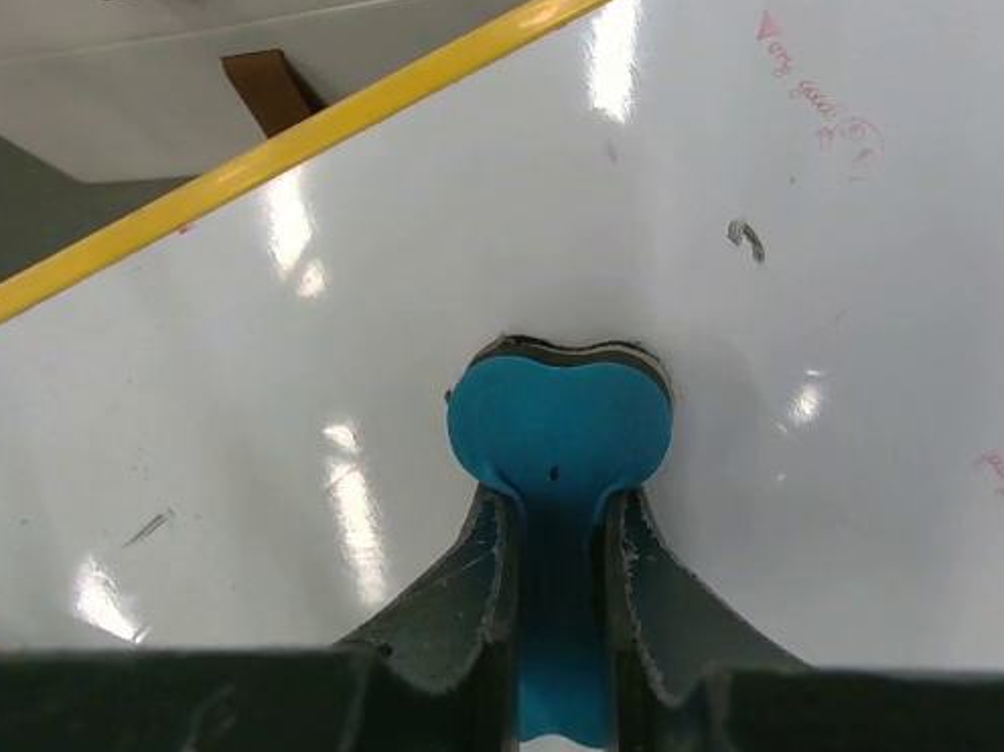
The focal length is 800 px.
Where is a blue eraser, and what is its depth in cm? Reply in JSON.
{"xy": [554, 428], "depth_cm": 12.6}
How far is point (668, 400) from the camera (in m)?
0.13
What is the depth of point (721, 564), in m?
0.17
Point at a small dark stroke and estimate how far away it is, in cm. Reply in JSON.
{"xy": [749, 238], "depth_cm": 15.1}
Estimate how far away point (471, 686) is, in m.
0.07
